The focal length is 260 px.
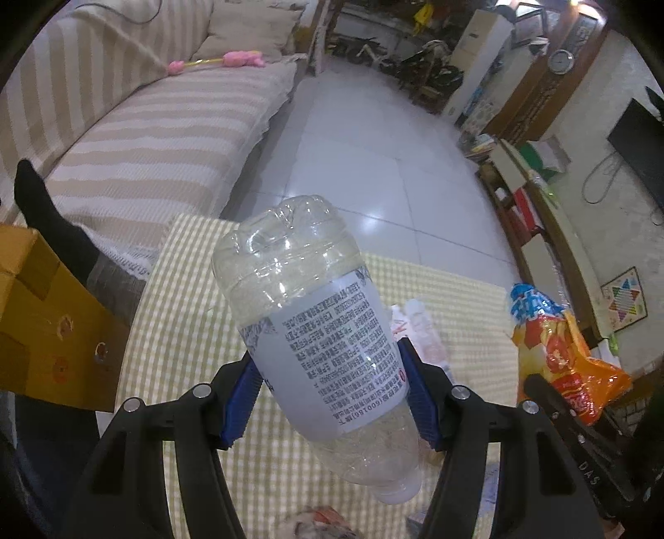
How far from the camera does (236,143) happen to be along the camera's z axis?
0.49 meters

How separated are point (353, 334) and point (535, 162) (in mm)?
2058

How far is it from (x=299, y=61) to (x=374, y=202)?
93.2cm

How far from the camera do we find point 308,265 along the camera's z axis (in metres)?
0.08

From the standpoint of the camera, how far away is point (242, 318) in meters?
0.08

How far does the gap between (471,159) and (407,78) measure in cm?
163.2

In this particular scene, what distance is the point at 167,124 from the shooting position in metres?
0.45

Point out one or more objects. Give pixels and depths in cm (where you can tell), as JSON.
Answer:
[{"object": "cardboard box", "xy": [37, 327]}, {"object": "pink milk carton", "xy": [423, 336], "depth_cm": 29.5}, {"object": "checked table", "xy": [199, 314], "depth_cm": 23.0}, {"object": "clear plastic bottle", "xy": [315, 314]}]

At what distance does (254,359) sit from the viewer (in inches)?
3.28

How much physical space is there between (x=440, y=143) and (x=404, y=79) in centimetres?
155.9

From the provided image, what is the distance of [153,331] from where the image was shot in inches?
8.08

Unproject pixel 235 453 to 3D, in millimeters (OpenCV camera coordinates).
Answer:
(-87, 155, 177)

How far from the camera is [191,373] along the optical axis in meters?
0.20

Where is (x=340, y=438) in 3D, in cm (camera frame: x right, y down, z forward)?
(0.3, 5.9, 8.1)

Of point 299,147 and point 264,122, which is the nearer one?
point 264,122

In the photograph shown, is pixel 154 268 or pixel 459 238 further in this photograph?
pixel 459 238

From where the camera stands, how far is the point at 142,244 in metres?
0.29

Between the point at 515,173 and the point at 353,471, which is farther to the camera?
the point at 515,173
